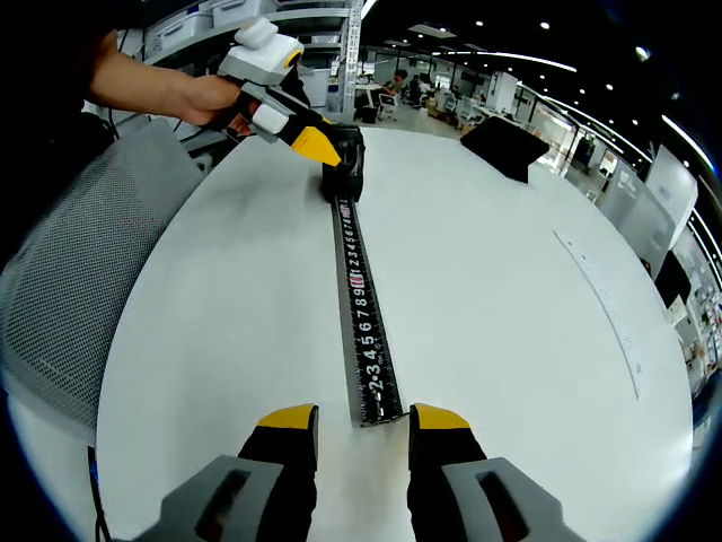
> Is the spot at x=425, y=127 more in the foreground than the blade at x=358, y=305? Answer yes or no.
No
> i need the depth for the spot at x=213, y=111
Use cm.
Roughly 15.8 cm from the viewpoint.
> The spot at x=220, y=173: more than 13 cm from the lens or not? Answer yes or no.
Yes
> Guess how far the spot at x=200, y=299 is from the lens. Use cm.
Around 16.9 cm.
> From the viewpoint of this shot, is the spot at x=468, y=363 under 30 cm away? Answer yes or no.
Yes
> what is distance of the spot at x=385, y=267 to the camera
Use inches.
Roughly 8.1 in.
